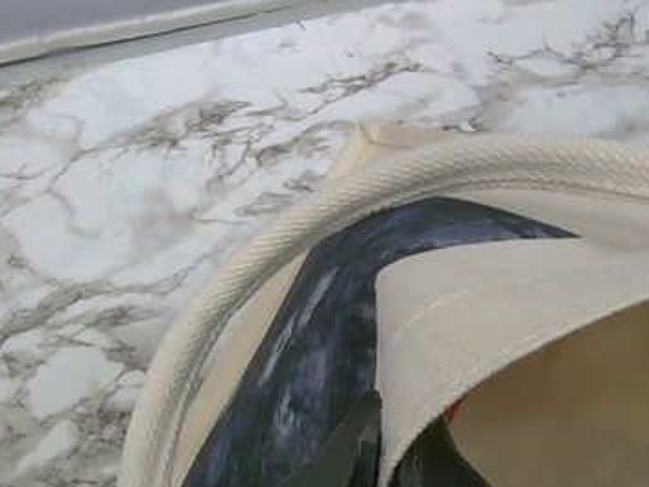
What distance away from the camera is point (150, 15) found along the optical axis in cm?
63.0

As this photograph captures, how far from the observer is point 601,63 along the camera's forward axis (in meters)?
0.611

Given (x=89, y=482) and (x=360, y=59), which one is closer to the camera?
(x=89, y=482)

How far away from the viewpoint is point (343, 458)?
0.101 metres

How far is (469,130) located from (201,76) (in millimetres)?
214

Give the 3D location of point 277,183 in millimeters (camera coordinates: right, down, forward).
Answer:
(-33, -43, 547)

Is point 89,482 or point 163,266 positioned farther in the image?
point 163,266

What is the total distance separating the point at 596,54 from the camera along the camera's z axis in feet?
2.023

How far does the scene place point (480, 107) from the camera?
0.585 meters

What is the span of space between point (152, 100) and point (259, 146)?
9.2 centimetres

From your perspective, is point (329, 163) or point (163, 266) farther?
point (329, 163)

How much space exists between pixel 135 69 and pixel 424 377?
531 mm

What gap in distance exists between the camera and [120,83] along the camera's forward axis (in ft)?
1.954

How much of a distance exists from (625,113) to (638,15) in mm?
120

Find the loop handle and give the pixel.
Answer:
[259,262]

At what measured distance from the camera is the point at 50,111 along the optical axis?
581mm

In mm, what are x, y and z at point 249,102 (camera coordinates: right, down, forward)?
(-56, -108, 586)

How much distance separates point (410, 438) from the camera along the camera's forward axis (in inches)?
4.25
